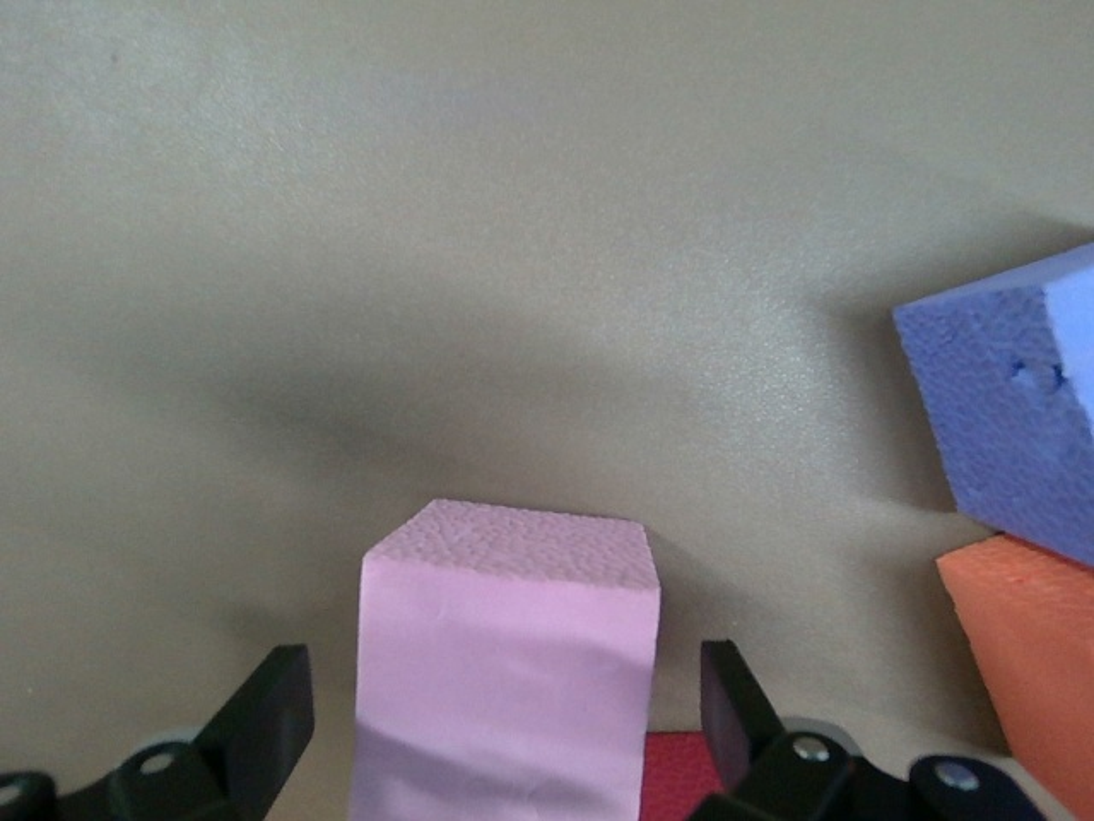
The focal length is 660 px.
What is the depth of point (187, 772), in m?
0.101
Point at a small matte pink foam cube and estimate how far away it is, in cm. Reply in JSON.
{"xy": [510, 620], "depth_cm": 12.1}
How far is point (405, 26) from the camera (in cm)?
17.9
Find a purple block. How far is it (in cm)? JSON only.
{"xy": [997, 346], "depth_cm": 13.7}
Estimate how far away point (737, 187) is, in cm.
17.6
